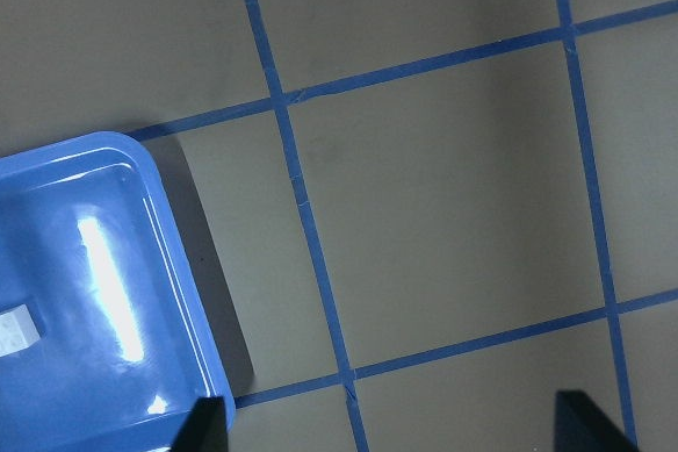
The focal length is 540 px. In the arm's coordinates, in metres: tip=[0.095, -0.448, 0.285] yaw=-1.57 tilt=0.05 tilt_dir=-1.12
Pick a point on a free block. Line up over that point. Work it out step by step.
Free block: pixel (6, 332)
Spot straight below the gripper: (347, 249)
Error right in the picture ≈ -0.271 m
Error up in the picture ≈ -0.055 m
Picture right, in the arm's axes = (cos(yaw), sin(yaw)) = (cos(-1.57), sin(-1.57)) = (0.001, -1.000)
Picture up, in the arm's axes = (-sin(yaw), cos(yaw)) = (1.000, 0.001)
Move = error right * picture right + error up * picture up = -0.271 * (0.001, -1.000) + (-0.055) * (1.000, 0.001) = (-0.055, 0.271) m
New position = tip + move = (0.095, -0.448) + (-0.055, 0.271) = (0.040, -0.177) m
Length of the move = sqrt((-0.055)^2 + 0.271^2) = 0.277 m
Already lined up (within 0.02 m)? 0.277 >= 0.02, so no
